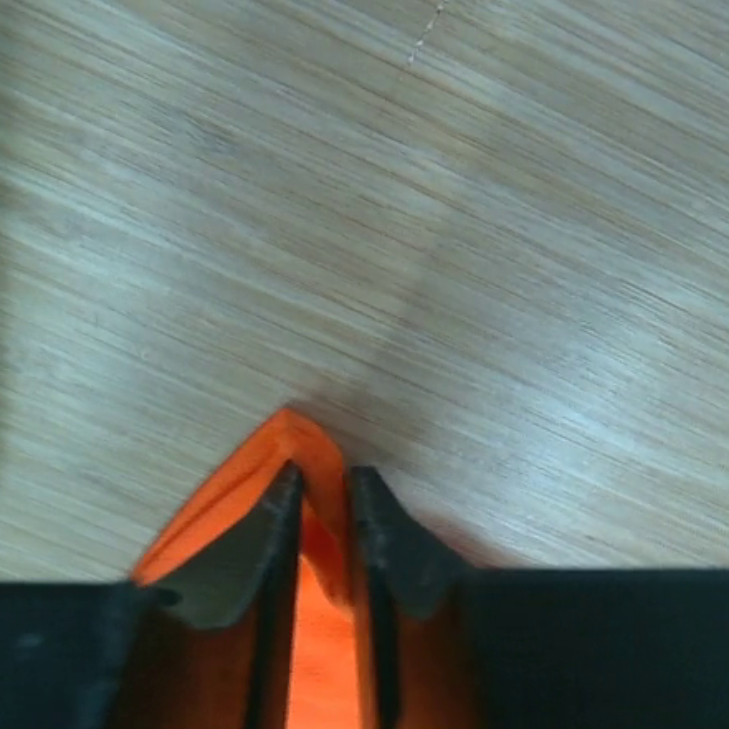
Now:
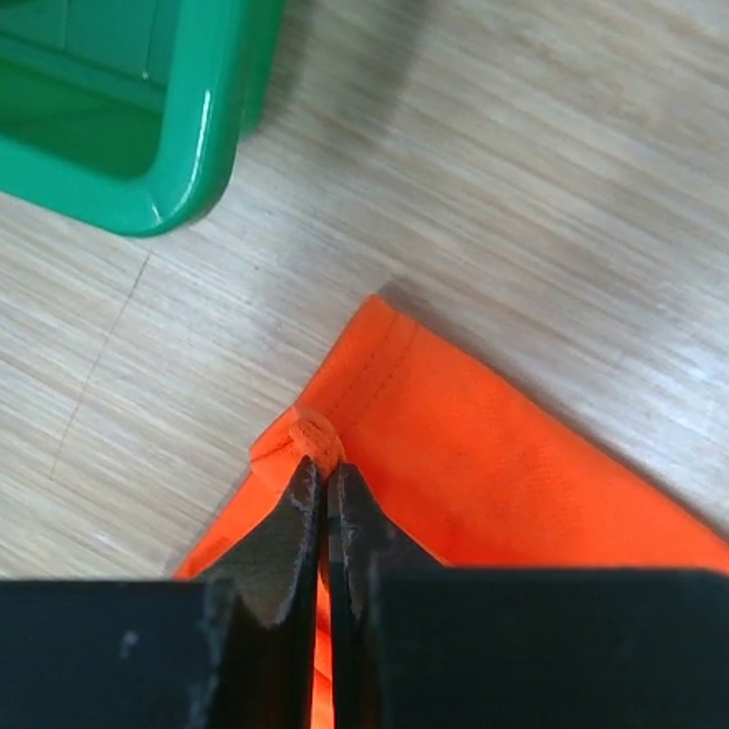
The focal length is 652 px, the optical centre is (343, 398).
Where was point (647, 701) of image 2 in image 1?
on the gripper
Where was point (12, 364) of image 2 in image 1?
out of view
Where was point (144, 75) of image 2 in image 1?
out of view
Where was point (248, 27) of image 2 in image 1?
out of view
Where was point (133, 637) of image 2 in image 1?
on the gripper
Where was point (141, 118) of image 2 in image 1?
out of view
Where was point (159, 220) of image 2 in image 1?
out of view
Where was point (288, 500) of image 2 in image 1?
on the gripper
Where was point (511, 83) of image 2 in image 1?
[88, 509]
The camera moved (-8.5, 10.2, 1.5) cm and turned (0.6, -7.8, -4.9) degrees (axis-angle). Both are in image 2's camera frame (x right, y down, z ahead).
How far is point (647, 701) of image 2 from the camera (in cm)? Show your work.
In image 1: it moves with the camera, so can't triangulate
Estimated depth ≈ 3.0 cm
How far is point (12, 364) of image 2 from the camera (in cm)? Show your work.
In image 1: out of view, so can't triangulate
Estimated depth ≈ 22.9 cm
